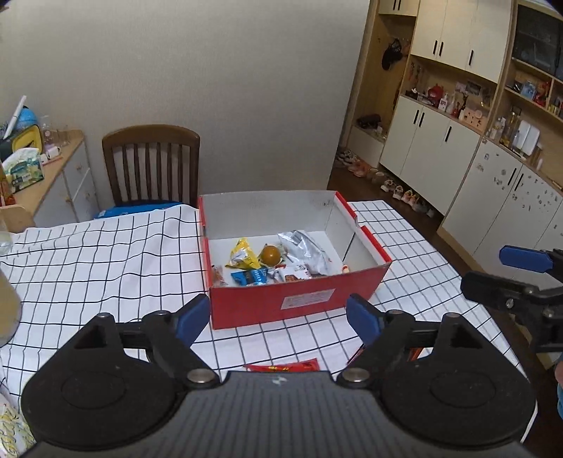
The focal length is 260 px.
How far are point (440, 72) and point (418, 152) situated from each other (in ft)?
3.102

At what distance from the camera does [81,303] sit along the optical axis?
1.133 ft

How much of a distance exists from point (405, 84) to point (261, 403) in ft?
9.348

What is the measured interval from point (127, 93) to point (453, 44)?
7.864 ft

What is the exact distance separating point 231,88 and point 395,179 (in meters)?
2.109

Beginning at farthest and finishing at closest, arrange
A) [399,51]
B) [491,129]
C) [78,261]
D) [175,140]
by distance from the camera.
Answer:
[399,51]
[491,129]
[175,140]
[78,261]

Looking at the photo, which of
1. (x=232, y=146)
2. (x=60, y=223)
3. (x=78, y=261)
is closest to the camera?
(x=78, y=261)

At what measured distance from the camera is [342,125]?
1.314 meters

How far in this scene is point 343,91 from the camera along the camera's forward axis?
1180 millimetres

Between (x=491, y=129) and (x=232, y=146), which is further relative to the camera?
(x=491, y=129)

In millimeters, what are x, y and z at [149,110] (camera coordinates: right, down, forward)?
(-542, -519, 919)

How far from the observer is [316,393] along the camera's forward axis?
0.053 metres

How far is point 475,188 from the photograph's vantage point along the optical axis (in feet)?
5.346

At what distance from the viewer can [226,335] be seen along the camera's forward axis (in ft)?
1.201

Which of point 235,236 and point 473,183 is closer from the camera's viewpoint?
point 235,236

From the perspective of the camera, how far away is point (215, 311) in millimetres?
334

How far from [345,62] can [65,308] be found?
141.5 centimetres

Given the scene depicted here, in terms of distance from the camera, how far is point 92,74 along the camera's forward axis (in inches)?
27.64

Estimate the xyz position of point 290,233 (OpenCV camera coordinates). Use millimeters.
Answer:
(23, -2, 508)

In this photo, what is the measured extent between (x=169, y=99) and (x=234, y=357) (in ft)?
3.337

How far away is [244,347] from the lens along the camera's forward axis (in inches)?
14.06

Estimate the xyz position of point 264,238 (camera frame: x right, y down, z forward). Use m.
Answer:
(-0.030, 0.007, 0.543)

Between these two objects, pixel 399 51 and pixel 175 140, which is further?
pixel 399 51
